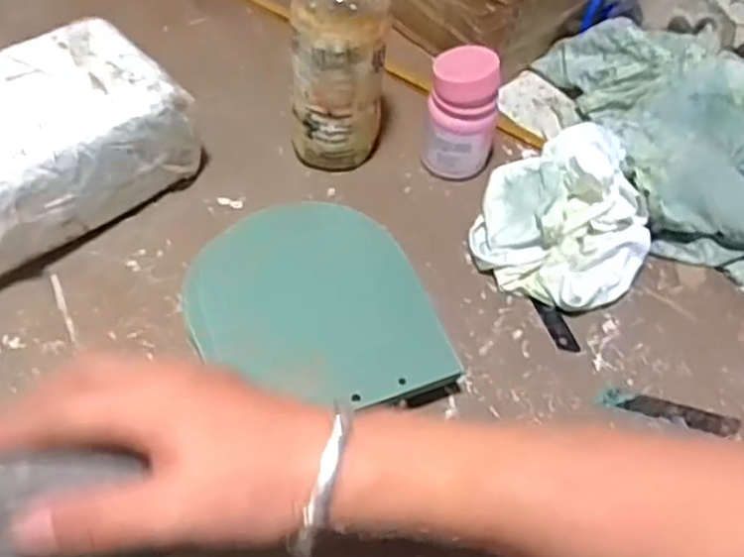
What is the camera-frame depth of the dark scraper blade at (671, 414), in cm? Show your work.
Opposite edges: (624, 400), (740, 430)
Actual size across the line of sight ≈ 8.1 cm
Size in the image = √((740 - 624)² + (430 - 400)²) = 120 px
Focal length ≈ 710 px
Distance from the camera = focal length · actual size / size in the image = 710 · 8.1 / 120 = 47.9 cm
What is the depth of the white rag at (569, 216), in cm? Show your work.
Opposite edges: (579, 123), (579, 311)
Actual size across the line of sight ≈ 14.6 cm
Size in the image = 311 - 123 = 188 px
Distance from the camera = focal length · actual size / size in the image = 710 · 14.6 / 188 = 55.1 cm
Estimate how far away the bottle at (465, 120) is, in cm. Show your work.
Opposite edges: (469, 44), (454, 180)
Actual size across the line of sight ≈ 10.8 cm
Size in the image = √((469 - 454)² + (180 - 44)²) = 137 px
Distance from the camera = focal length · actual size / size in the image = 710 · 10.8 / 137 = 56.0 cm
